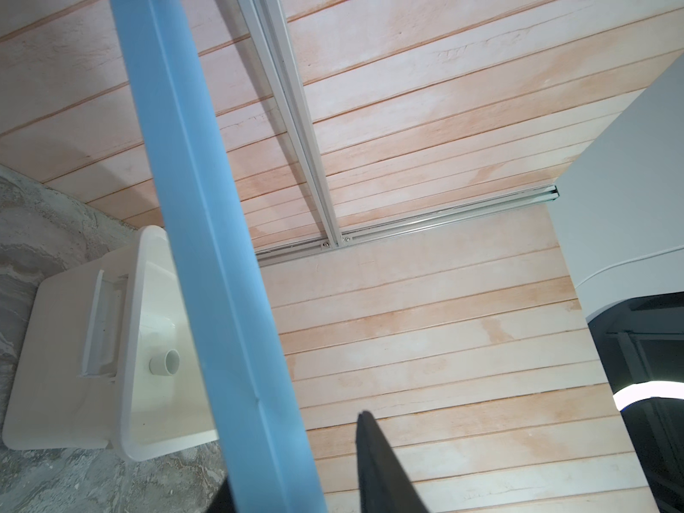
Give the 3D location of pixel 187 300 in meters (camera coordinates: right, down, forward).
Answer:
(-0.031, 0.008, 0.054)

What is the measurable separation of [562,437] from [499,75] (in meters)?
0.73

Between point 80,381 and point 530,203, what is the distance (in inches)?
37.82

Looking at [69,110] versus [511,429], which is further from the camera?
[511,429]

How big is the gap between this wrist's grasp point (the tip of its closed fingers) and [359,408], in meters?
0.73

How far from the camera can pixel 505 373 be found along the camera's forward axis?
29.07 inches

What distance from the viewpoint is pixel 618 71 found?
0.49 m

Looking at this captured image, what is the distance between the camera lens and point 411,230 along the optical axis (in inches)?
32.36

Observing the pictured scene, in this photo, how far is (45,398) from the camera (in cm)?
25.8

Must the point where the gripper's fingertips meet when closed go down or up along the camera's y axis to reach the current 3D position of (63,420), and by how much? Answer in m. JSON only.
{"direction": "down", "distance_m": 0.094}

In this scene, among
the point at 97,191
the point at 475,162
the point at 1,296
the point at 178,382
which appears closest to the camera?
the point at 1,296

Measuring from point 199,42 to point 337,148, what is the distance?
25.1 centimetres

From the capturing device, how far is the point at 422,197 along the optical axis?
2.405ft

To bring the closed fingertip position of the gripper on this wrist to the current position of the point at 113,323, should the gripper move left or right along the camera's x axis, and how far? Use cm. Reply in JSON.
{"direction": "left", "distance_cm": 21.9}

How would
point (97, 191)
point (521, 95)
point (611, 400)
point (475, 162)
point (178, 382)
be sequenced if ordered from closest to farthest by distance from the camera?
point (97, 191)
point (521, 95)
point (178, 382)
point (475, 162)
point (611, 400)

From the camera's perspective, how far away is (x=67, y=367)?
0.864ft

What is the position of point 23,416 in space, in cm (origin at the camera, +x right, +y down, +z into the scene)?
(-32.9, 15.4, 25.9)

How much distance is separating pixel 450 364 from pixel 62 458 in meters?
0.76

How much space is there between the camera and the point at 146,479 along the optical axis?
1.419 ft

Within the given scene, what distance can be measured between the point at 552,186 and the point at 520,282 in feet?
0.81

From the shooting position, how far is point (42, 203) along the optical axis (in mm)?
356

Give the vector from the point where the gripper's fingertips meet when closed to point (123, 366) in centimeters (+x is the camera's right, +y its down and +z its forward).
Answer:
(-19.3, 4.2, 15.3)

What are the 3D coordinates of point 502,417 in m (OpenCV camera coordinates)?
(0.377, 0.361, 0.717)

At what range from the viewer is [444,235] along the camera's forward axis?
2.727 feet

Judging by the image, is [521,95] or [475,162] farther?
[475,162]

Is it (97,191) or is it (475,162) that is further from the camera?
(475,162)

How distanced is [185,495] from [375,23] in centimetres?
76.5
